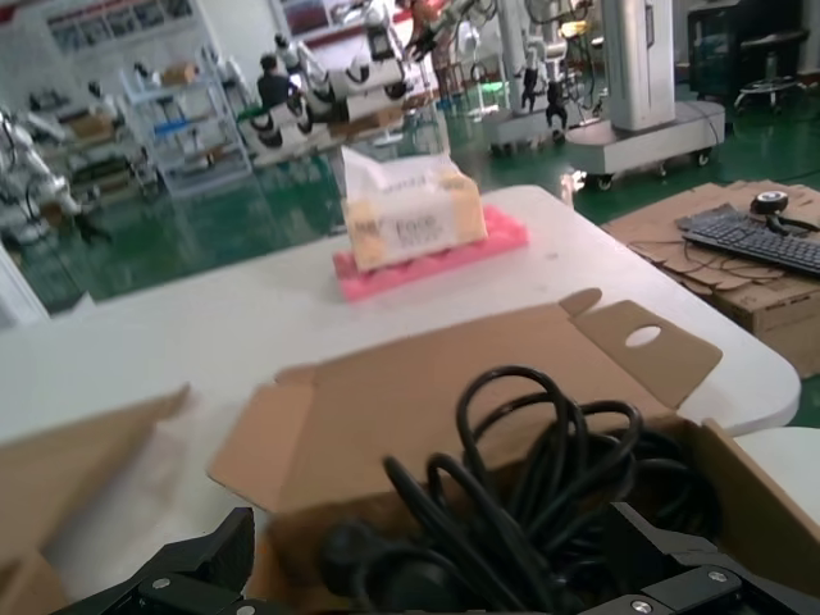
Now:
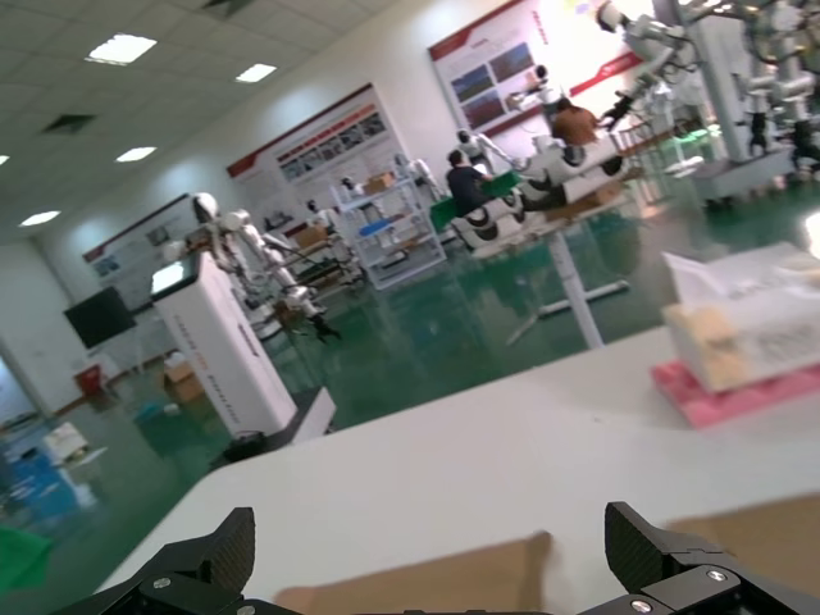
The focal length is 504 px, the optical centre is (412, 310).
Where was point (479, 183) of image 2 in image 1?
[292, 96]
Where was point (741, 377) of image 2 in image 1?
[381, 258]
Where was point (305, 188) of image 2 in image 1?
[87, 67]
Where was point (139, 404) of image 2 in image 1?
out of view
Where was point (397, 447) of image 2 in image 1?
[99, 329]
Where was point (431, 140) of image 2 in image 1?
[246, 38]
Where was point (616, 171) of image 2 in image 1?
[400, 96]
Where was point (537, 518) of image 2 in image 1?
[195, 376]
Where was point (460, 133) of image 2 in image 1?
[277, 37]
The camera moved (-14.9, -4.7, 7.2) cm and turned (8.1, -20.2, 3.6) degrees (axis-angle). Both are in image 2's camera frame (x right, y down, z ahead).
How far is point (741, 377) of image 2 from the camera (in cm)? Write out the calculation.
In image 1: (381, 258)
Lens distortion: small
Without the rotation = (381, 258) rotated by (-8.1, 20.2, -3.6) degrees = (562, 326)
Disparity in x = 562 − 741 = -179 px
Pixels from centre = 562 − 412 = 150 px
Depth = (focal length × move right − pixels from centre × move ahead) ÷ disparity = (504 × (-14.9) − 150 × 7.2) ÷ (-179) = (-7509.6 − 1080) ÷ (-179) = -8589.6 ÷ (-179) = 48.0 cm
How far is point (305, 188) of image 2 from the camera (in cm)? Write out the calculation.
In image 1: (87, 67)
Lens distortion: small
Without the rotation = (87, 67) rotated by (-8.1, 20.2, -3.6) degrees = (299, 188)
Disparity in x = 299 − 305 = -6 px, too small to triangulate
Depth by eye ≈ 657.6 cm
